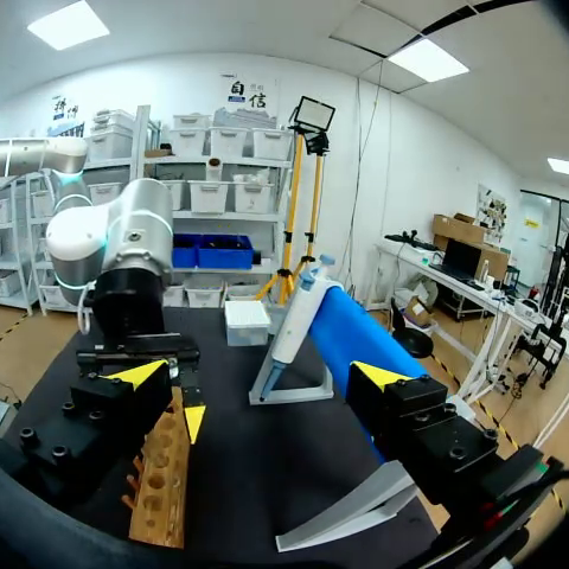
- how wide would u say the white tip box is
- 10.8 cm
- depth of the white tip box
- 60.6 cm
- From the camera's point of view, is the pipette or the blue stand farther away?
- the pipette
